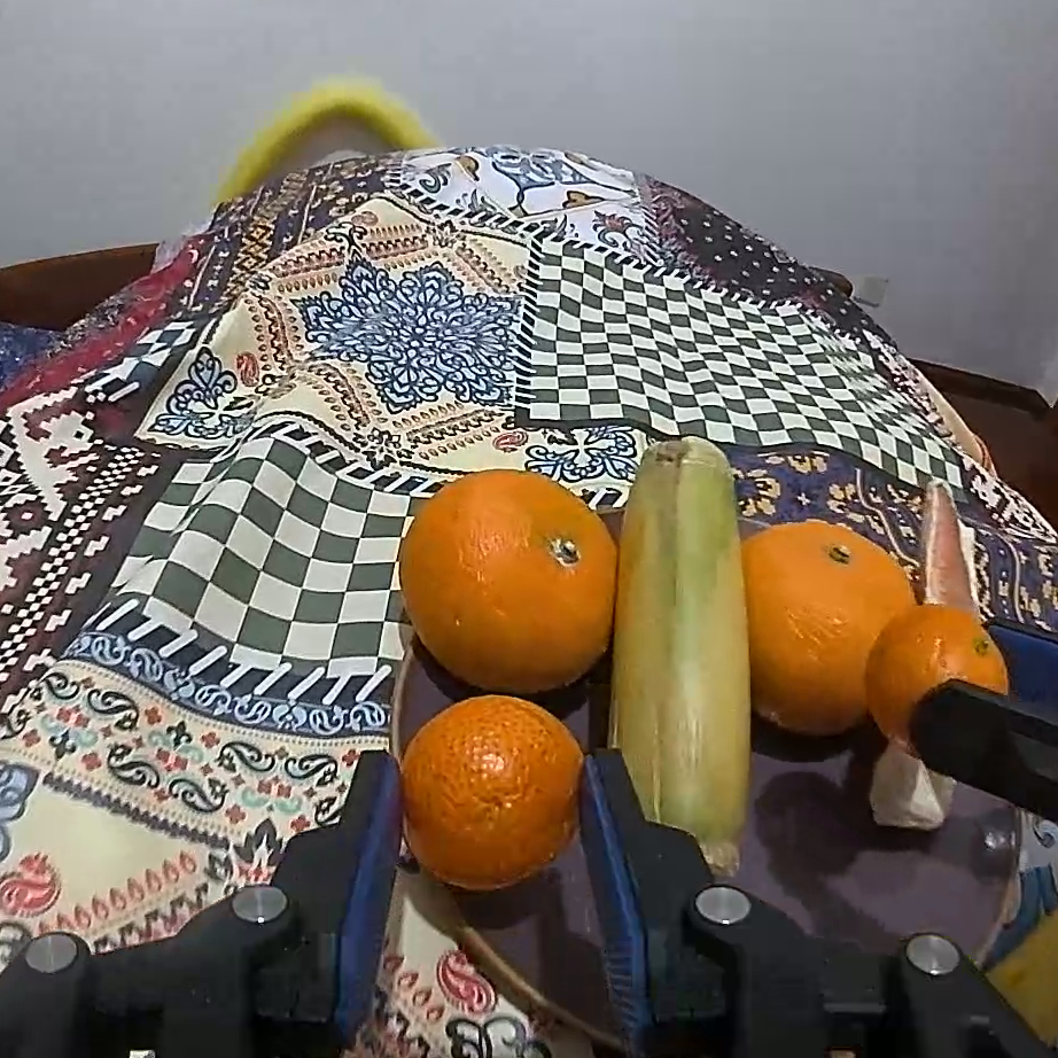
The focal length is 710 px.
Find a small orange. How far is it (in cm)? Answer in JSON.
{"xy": [491, 790], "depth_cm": 11.7}
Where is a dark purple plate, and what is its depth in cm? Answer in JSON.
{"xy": [839, 864], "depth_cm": 17.5}
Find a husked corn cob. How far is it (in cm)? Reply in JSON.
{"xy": [681, 646], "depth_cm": 16.3}
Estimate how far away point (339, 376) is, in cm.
30.1
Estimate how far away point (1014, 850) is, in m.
0.159
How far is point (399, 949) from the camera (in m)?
0.145
